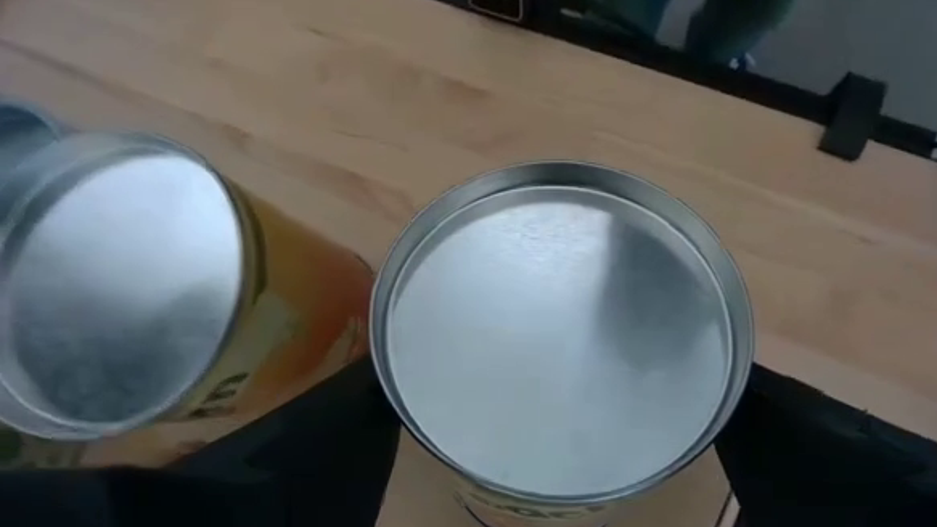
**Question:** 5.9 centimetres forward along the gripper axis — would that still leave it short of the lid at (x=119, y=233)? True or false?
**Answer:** False.

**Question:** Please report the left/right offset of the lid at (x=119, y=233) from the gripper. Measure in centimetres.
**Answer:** Close to 10.7 centimetres left.

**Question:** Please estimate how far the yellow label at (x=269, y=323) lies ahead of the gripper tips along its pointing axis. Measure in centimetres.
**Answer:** Estimated 2.1 centimetres.

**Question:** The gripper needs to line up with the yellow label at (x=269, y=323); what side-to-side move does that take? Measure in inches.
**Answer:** It's 2.8 inches left.

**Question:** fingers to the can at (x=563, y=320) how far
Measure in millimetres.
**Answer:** I'd put it at 18 millimetres.

